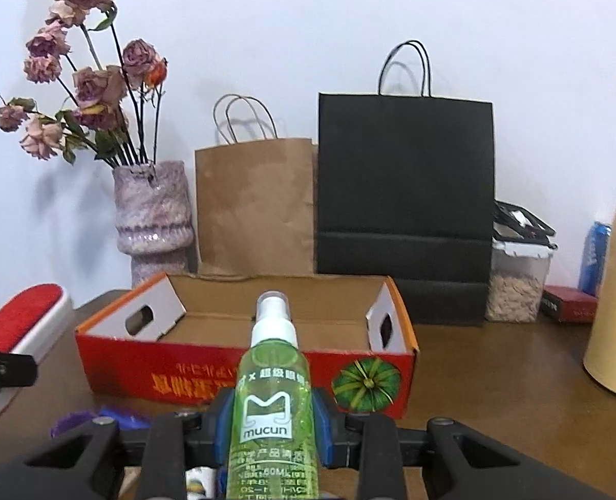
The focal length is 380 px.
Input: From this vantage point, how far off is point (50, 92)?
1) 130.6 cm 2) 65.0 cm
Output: 2
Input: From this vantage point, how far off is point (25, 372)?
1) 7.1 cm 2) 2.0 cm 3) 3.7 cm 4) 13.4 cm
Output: 4
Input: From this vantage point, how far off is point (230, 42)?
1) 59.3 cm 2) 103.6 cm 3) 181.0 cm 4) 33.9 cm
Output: 1
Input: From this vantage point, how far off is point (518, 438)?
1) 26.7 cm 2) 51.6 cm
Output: 1
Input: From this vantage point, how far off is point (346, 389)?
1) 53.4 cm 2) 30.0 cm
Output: 2
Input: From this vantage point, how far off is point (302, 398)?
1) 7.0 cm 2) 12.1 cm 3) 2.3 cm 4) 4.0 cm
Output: 2
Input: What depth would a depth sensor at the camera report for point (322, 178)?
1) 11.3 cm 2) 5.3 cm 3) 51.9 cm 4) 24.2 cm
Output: 3
